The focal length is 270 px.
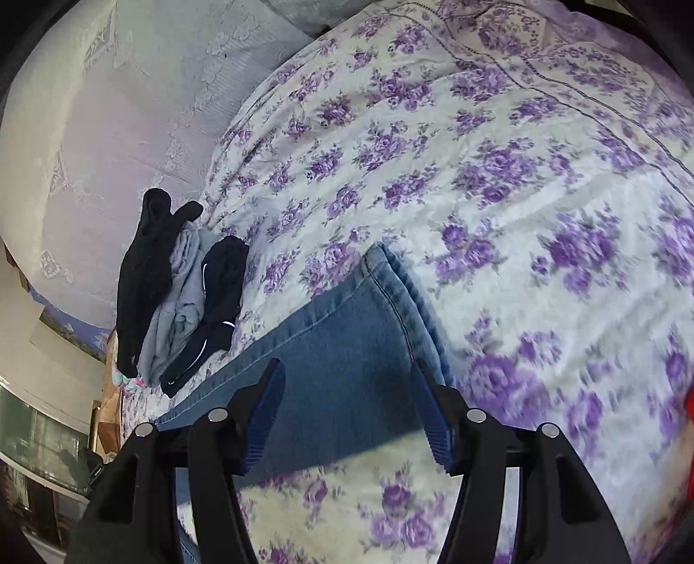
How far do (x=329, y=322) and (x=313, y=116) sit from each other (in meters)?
0.320

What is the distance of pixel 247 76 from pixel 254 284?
0.407 metres

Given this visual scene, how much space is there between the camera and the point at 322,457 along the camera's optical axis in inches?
5.97

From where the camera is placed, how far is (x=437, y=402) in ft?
0.273

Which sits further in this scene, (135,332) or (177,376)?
(177,376)

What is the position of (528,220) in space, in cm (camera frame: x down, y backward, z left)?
(-4.7, -13.4, -11.1)

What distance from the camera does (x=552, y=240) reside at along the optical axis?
0.387ft

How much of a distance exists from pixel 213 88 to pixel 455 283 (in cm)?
55.0

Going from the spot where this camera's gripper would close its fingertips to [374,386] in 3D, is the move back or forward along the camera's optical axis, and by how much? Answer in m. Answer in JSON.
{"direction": "forward", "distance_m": 0.022}

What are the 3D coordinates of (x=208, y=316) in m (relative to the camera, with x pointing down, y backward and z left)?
(0.025, -0.301, 0.174)

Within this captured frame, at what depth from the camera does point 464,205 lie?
0.563ft

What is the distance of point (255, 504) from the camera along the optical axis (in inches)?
6.31

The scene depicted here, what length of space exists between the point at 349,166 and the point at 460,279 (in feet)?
0.726

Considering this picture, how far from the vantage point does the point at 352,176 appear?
28.6 centimetres

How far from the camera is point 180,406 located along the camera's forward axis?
305 millimetres

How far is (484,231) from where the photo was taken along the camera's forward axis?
152 mm

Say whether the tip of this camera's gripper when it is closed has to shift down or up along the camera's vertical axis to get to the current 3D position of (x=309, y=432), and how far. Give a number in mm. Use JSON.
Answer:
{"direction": "down", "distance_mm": 57}

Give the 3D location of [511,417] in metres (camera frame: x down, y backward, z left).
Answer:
(0.056, -0.098, -0.075)

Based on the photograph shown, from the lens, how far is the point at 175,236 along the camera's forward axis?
279 mm

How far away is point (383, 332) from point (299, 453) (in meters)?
0.104

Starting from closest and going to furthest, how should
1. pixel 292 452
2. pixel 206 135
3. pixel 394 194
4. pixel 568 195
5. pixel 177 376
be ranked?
pixel 568 195, pixel 292 452, pixel 394 194, pixel 177 376, pixel 206 135

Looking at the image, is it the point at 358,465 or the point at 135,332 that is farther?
the point at 135,332

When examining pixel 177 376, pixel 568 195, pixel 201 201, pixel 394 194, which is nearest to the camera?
pixel 568 195

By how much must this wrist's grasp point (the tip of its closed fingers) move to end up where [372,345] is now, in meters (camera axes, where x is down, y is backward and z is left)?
(-0.007, -0.031, -0.013)

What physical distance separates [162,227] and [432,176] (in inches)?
12.02

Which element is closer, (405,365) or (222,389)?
(405,365)

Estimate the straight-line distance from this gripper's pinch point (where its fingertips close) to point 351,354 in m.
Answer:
0.039
